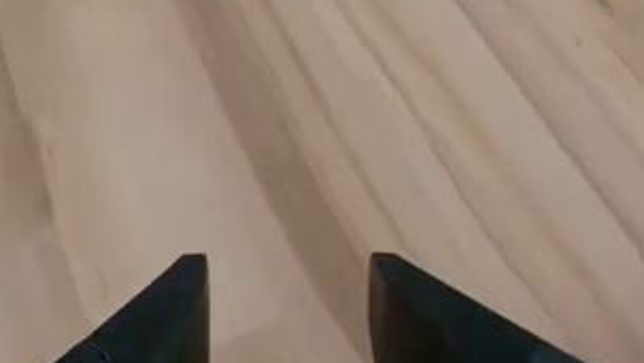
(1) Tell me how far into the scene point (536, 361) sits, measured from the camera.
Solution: It's about 7 cm away.
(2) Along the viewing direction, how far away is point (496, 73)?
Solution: The depth is 39 cm.
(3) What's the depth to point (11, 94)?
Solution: 41 cm from the camera.
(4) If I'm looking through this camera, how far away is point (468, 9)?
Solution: Roughly 41 cm.
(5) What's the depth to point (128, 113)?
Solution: Estimated at 39 cm.
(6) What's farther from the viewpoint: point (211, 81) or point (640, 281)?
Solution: That would be point (211, 81).
